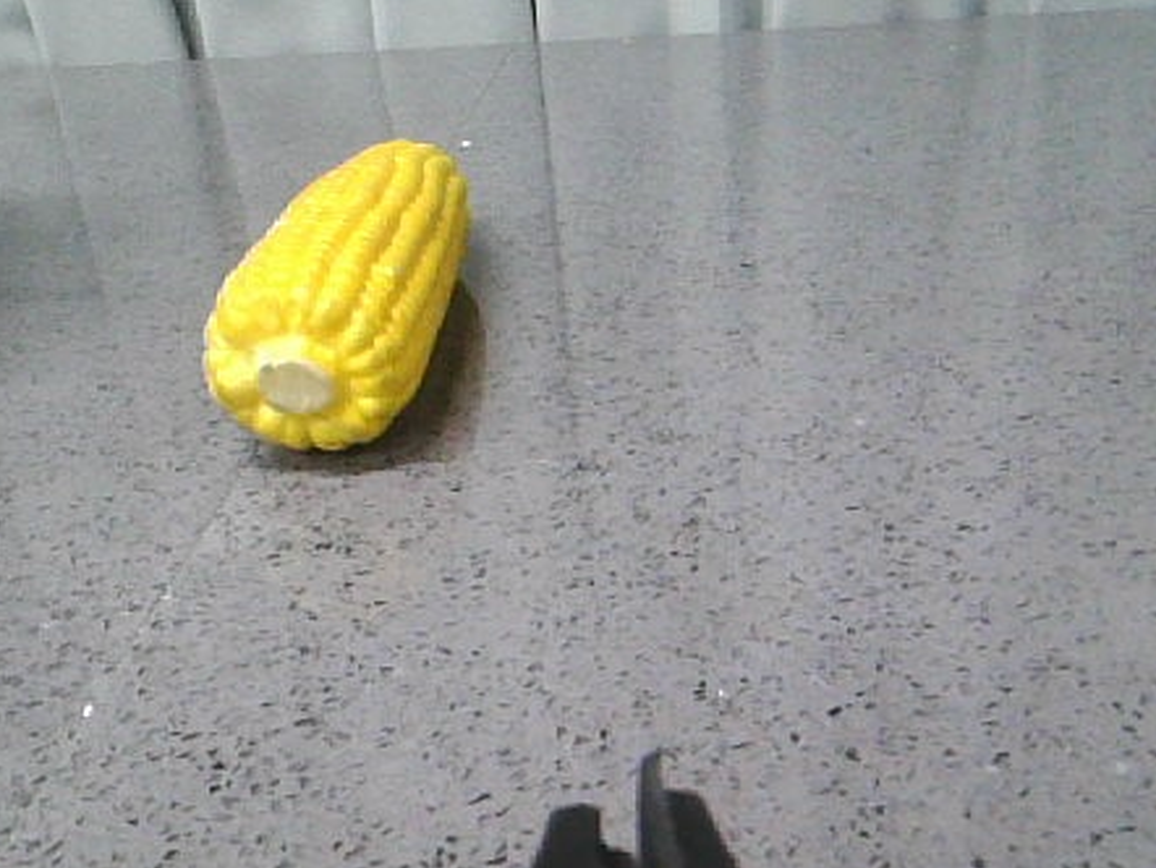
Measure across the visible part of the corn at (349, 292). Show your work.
Physical size ≈ 4.9 cm
Edge pixels: (246, 255), (438, 324)
Size in pixels = sqrt((438 - 246)^2 + (324 - 255)^2) = 204 px
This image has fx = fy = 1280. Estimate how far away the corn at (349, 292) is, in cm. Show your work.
Distance from the camera = focal length * physical size / size in pixels = 1280 * 4.9 / 204 = 30.7 cm
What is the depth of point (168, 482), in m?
0.315
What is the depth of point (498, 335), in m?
0.378
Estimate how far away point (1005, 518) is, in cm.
27.5
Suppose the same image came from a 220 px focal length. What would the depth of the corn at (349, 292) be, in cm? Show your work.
Distance from the camera = focal length * physical size / size in pixels = 220 * 4.9 / 204 = 5.3 cm
